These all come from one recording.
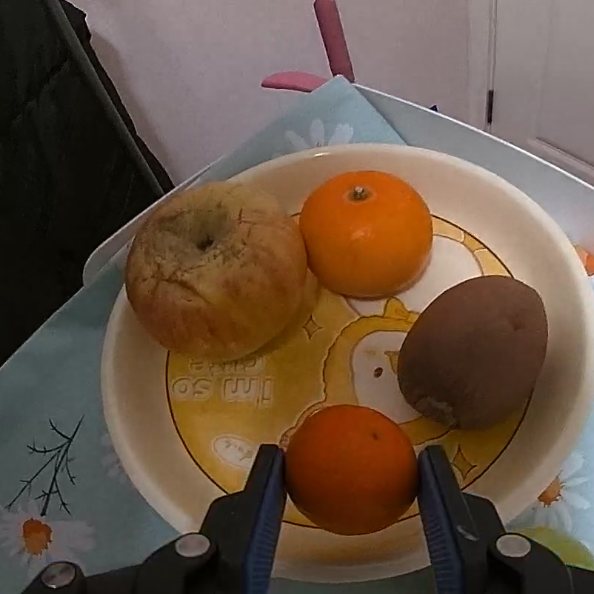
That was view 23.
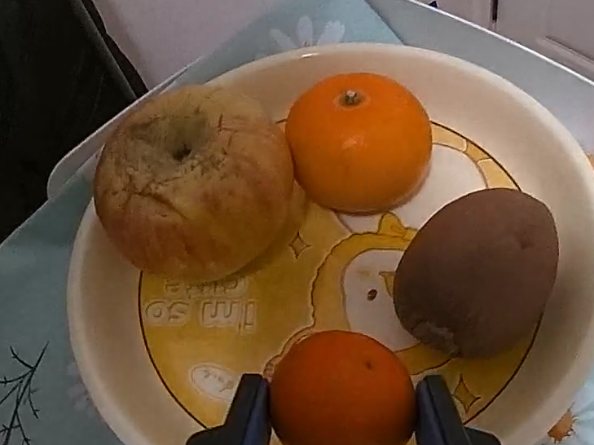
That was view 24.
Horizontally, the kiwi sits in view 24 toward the right.
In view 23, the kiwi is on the right.
